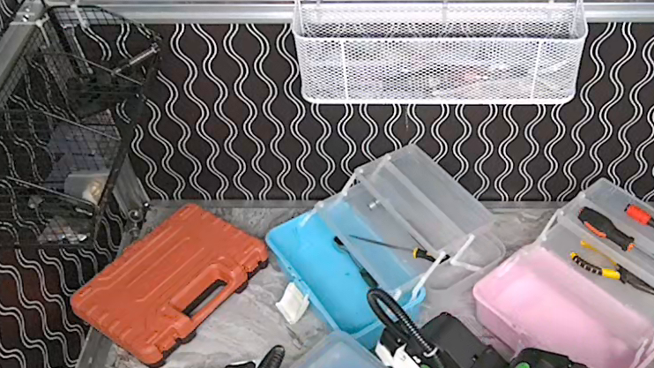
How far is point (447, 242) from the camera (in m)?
1.017
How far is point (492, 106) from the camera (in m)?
1.110
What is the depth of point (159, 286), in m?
1.042
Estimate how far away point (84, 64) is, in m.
1.005
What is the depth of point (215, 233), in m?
1.113
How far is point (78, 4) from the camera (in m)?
0.925
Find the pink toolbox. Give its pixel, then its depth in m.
(604, 283), 1.022 m
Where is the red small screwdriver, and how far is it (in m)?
(642, 215), 1.046 m
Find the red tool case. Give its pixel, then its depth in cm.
(146, 301), 102.7 cm
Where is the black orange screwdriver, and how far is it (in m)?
(602, 226), 1.027 m
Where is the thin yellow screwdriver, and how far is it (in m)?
(417, 253), 1.046 m
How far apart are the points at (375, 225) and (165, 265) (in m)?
0.347
